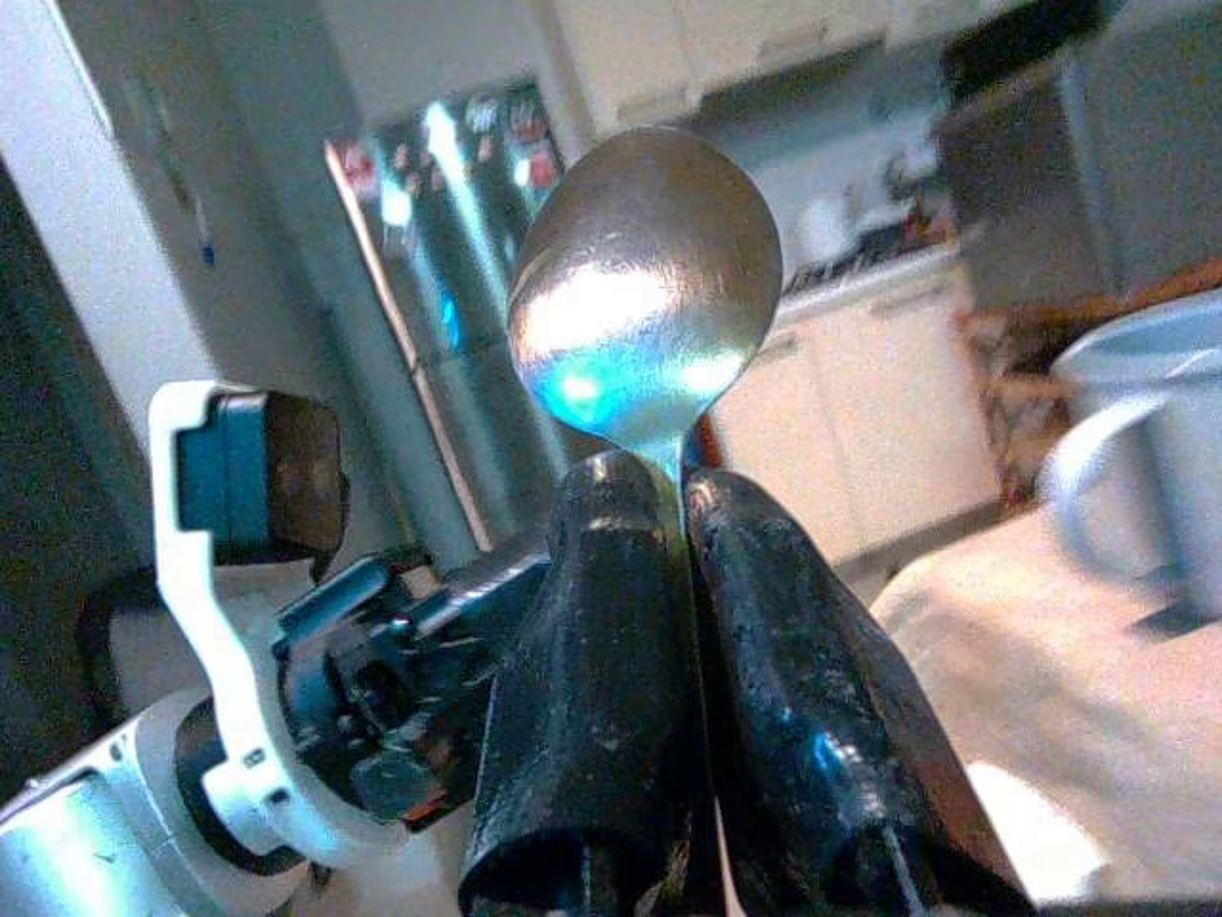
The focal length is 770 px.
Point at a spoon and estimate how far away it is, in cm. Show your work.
Location: (646, 291)
Endpoints: (560, 421), (725, 157)
Span in the image = √((725 − 560)² + (421 − 157)²) = 311 px
True span ≈ 5.0 cm
Depth = focal length × true span ÷ span in the image = 770 × 5.0 ÷ 311 = 12.4 cm
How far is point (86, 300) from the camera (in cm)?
87.9
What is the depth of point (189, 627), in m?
0.166
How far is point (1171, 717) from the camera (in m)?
0.195
